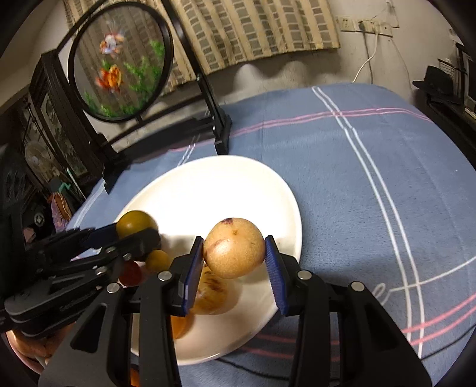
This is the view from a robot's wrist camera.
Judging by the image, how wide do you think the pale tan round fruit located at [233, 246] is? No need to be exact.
Around 0.04 m, I'd say.
